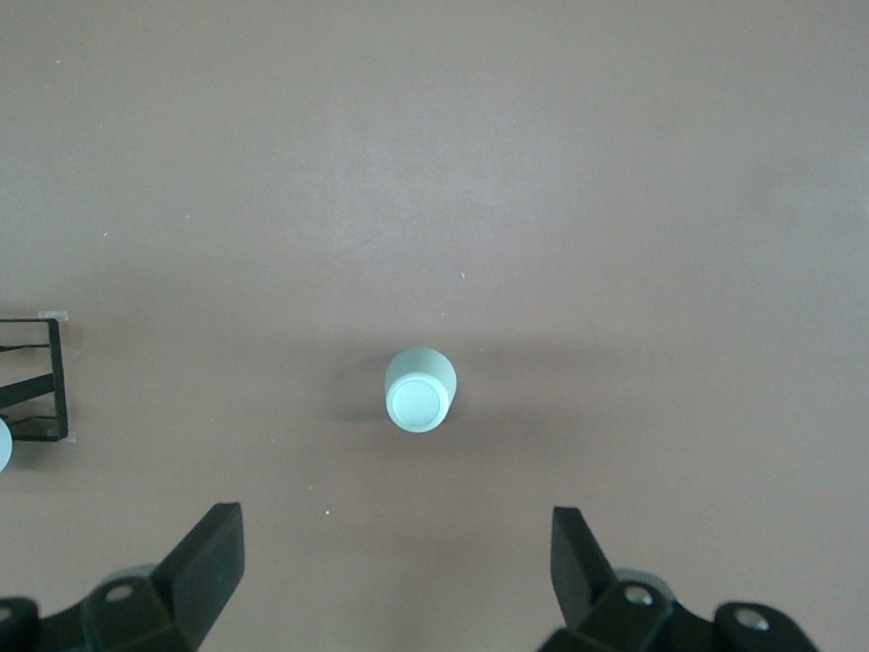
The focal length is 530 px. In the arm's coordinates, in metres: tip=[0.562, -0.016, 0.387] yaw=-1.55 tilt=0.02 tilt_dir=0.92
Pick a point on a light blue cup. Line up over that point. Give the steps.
Light blue cup: at (421, 374)
Where the gripper would land: (429, 346)
Error right in the image ≈ -0.005 m
Error up in the image ≈ -0.013 m
Image right, in the arm's axes = (cos(yaw), sin(yaw)) = (cos(-1.55), sin(-1.55)) = (0.021, -1.000)
Image up, in the arm's axes = (-sin(yaw), cos(yaw)) = (1.000, 0.021)
Move = error right × image right + error up × image up = -0.005 × (0.021, -1.000) + (-0.013) × (1.000, 0.021) = (-0.013, 0.005) m
New position = tip + move = (0.562, -0.016) + (-0.013, 0.005) = (0.549, -0.011) m
Distance to move = √((-0.013)² + 0.005²) = 0.014 m
Lined up already (within 0.02 m)? 0.014 < 0.02, so yes
